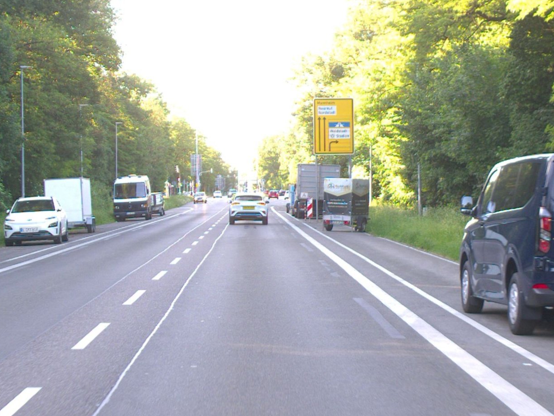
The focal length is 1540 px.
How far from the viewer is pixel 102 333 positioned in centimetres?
1681

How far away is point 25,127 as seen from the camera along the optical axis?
78229 mm

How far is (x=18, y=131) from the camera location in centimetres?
7840

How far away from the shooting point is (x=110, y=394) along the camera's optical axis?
38.5ft

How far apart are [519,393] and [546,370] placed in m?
1.64

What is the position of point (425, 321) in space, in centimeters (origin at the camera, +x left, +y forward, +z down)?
(-181, 1878, 137)

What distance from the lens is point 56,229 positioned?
49.4 metres

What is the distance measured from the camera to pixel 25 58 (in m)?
78.5

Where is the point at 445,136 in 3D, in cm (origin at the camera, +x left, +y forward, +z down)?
(-811, 7445, -343)

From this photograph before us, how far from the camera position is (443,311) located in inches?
804

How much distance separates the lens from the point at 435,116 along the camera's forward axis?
74.4m

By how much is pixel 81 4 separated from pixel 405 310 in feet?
147

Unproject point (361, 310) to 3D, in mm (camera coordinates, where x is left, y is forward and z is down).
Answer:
(-1102, 20247, 1333)

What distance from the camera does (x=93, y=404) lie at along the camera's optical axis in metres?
11.1
